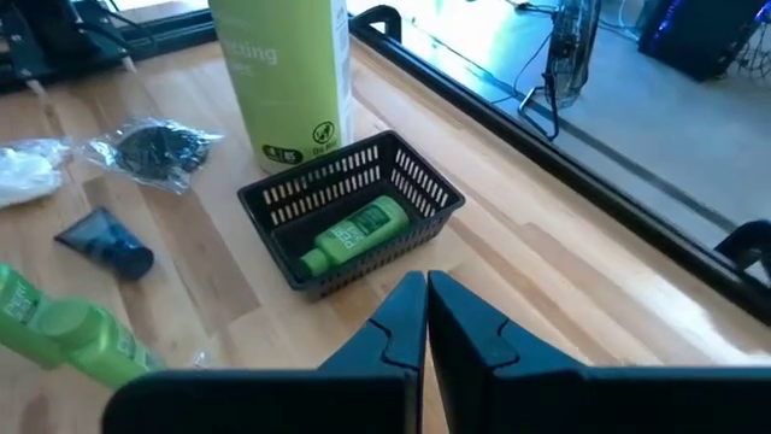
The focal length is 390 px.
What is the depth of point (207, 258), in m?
0.336
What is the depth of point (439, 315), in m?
0.086
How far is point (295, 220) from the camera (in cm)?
35.7
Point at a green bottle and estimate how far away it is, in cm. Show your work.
Pixel: (378, 221)
Edges: (302, 268), (400, 207)
Size in the image = √((400 − 302)² + (268 − 207)²) = 115 px
True size ≈ 9.9 cm
Distance from the camera = focal length × true size ÷ size in the image = 390 × 9.9 ÷ 115 = 33.6 cm
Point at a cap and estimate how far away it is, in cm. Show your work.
Pixel: (70, 318)
Edges: (48, 305), (92, 338)
Size in the image = √((92 − 48)² + (338 − 305)²) = 55 px
True size ≈ 2.8 cm
Distance from the camera = focal length × true size ÷ size in the image = 390 × 2.8 ÷ 55 = 19.9 cm
